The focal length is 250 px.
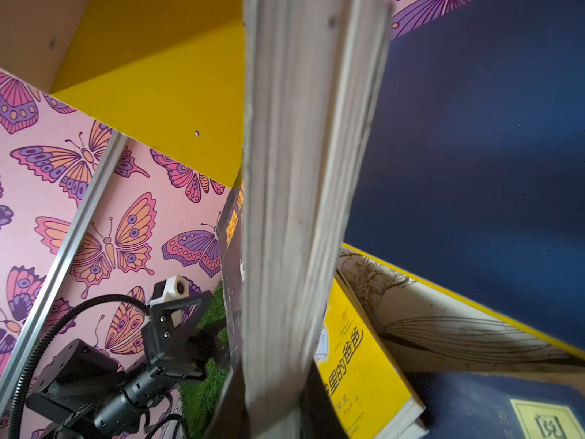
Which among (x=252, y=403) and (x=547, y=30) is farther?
(x=547, y=30)

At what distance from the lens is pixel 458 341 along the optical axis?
0.255 metres

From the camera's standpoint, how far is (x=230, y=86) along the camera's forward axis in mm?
276

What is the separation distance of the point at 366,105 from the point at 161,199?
66.0 centimetres

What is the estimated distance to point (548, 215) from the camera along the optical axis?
0.125 m

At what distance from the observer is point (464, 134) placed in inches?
6.62

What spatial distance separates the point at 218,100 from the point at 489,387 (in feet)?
1.118

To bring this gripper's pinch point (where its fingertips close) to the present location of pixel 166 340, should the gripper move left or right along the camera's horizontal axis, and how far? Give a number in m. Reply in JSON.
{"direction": "left", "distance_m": 0.136}

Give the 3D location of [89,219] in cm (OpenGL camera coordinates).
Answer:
(-45.5, 0.1, -51.6)

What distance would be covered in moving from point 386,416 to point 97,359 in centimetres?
32.6

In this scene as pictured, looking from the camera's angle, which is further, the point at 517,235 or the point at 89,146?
the point at 89,146

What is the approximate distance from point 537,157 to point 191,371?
0.376 metres

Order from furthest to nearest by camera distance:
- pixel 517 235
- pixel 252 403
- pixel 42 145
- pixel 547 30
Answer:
pixel 42 145 > pixel 547 30 > pixel 517 235 > pixel 252 403

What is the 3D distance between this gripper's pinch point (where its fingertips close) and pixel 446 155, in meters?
0.161

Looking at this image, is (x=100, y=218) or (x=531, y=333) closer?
(x=531, y=333)

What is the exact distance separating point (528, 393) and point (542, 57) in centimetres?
19.6

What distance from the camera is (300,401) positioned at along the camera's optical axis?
0.231 feet

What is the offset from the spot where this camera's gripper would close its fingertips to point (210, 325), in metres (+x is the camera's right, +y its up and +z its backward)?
(-0.119, -0.104, -0.281)

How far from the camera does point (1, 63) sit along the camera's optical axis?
0.448ft

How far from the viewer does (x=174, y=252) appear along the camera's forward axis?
0.640m

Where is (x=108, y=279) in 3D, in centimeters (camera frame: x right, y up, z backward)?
(-45.1, -13.8, -57.3)

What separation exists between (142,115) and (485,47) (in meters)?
0.293

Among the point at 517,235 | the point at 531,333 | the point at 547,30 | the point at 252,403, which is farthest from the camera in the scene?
the point at 531,333

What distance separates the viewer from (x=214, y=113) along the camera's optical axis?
0.273 metres

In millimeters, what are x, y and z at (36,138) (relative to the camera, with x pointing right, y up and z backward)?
(-539, 160, -473)

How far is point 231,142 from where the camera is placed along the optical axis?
288mm

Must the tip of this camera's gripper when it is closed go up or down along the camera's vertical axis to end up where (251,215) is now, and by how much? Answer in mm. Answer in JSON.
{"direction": "up", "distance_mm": 49}
